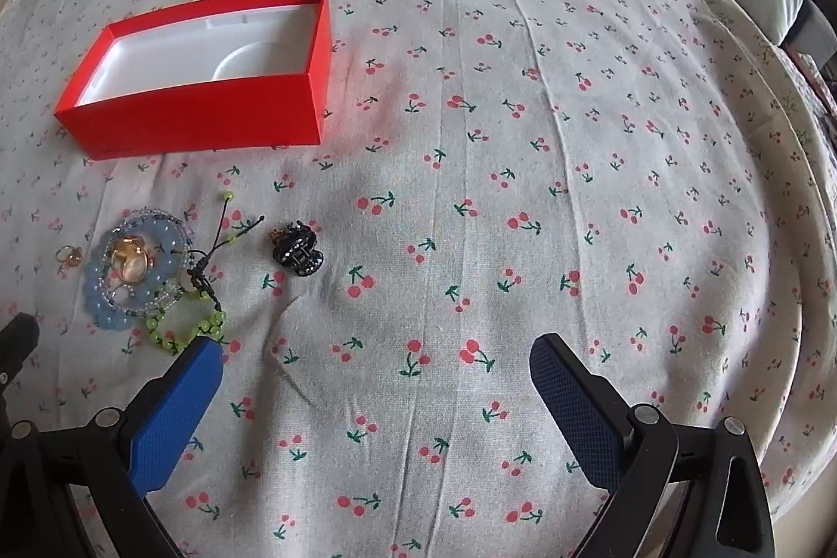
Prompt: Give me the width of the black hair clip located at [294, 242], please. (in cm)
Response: 2.2

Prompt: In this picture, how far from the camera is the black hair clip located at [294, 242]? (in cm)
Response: 17.6

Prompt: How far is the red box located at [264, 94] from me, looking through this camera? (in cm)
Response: 16.8

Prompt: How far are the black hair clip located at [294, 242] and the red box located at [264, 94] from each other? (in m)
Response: 0.076

